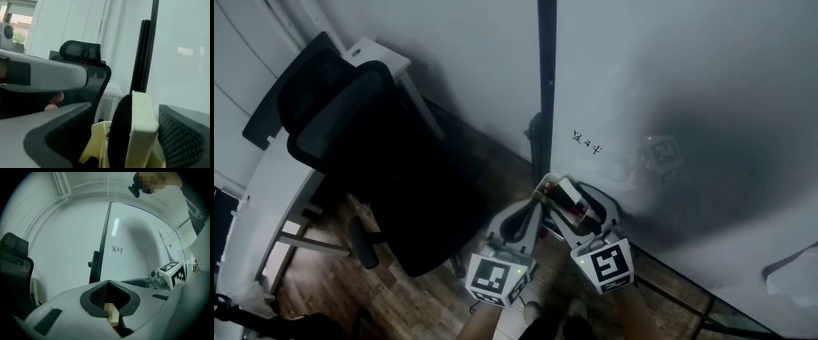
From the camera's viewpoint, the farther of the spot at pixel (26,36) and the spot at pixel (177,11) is the spot at pixel (26,36).
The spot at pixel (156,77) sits 0.16 metres from the camera.
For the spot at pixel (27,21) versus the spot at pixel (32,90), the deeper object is the spot at pixel (27,21).
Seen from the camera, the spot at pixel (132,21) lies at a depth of 1.61 metres.
